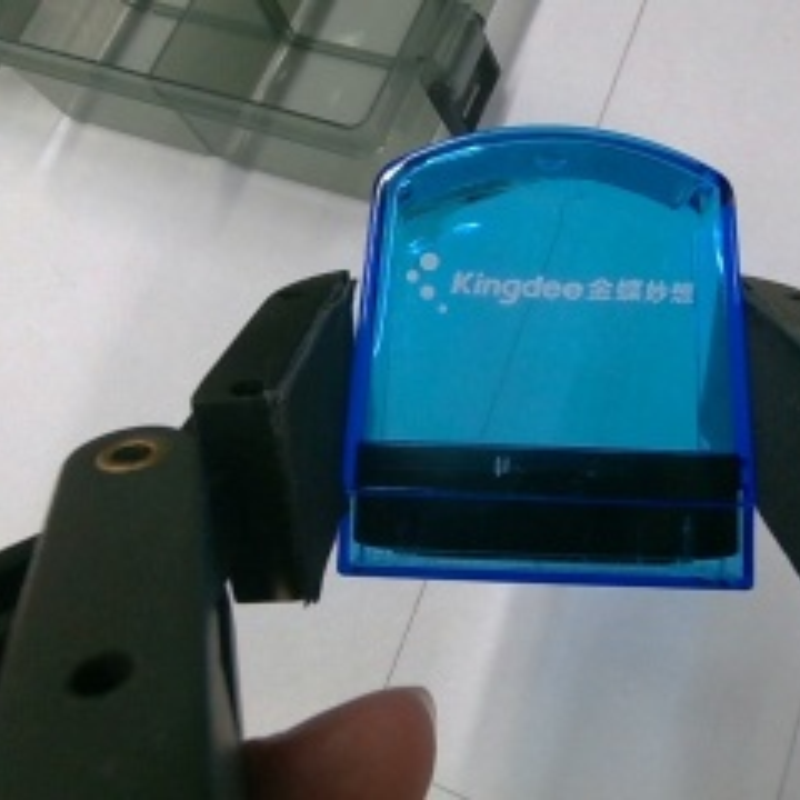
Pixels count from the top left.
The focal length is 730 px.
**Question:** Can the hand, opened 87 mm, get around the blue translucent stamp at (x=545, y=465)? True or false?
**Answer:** true

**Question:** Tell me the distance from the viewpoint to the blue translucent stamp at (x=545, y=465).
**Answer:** 9 cm

